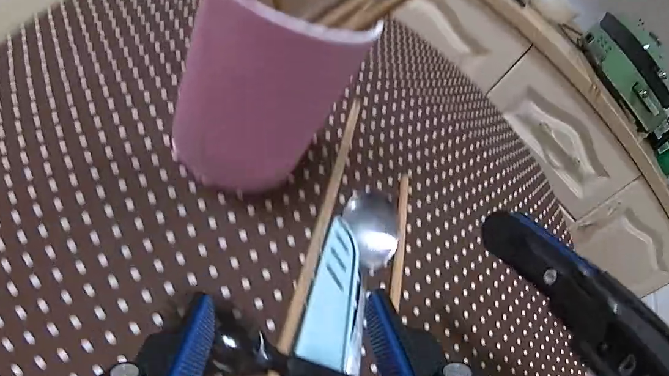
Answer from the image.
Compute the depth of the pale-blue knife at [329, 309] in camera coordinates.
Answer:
~18.4 cm
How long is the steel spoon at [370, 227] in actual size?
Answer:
~4.4 cm
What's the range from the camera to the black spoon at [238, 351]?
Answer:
~16.0 cm
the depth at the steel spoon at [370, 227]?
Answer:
~21.2 cm
